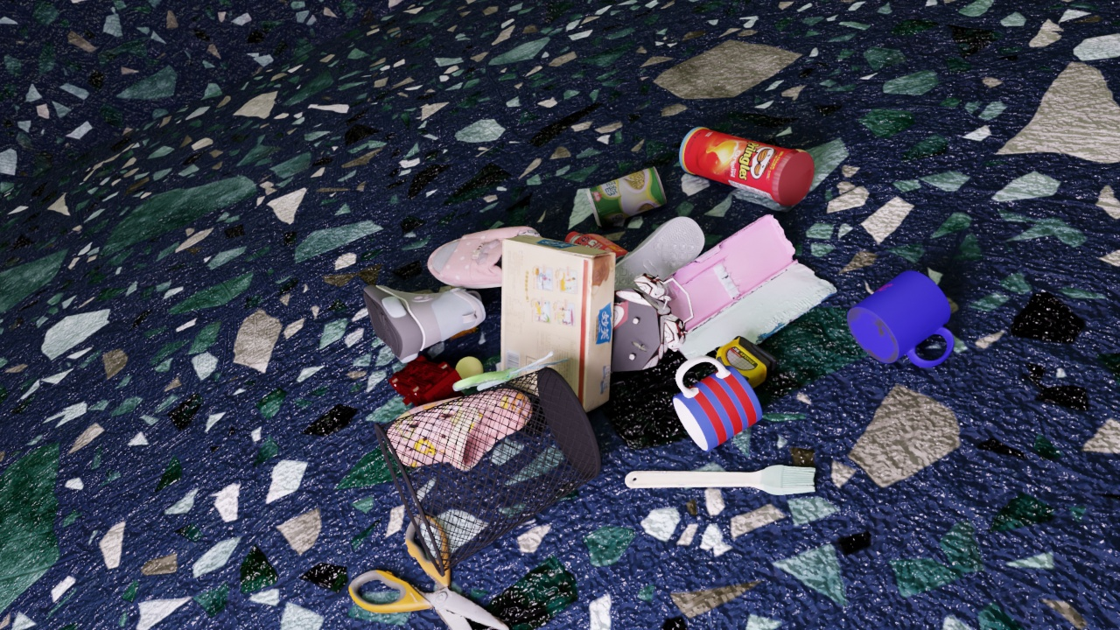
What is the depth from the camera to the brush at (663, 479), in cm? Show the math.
Edges: (624, 479), (814, 479)
Real size across the line of sight ≈ 21.6 cm
Apparent size = 814 - 624 = 190 px
Focal length ≈ 800 px
Depth = focal length × real size / apparent size = 800 × 21.6 / 190 = 90.9 cm
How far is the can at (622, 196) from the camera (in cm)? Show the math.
Edges: (592, 209), (662, 184)
Real size across the line of sight ≈ 12.5 cm
Apparent size = √((662 - 592)² + (209 - 184)²) = 74 px
Depth = focal length × real size / apparent size = 800 × 12.5 / 74 = 135.1 cm
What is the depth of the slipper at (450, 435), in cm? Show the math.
Edges: (388, 439), (532, 409)
Real size across the line of sight ≈ 19.1 cm
Apparent size = √((532 - 388)² + (439 - 409)²) = 147 px
Depth = focal length × real size / apparent size = 800 × 19.1 / 147 = 103.9 cm
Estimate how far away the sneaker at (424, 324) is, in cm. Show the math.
Edges: (368, 313), (485, 316)
Real size across the line of sight ≈ 18.4 cm
Apparent size = √((485 - 368)² + (316 - 313)²) = 117 px
Depth = focal length × real size / apparent size = 800 × 18.4 / 117 = 125.8 cm
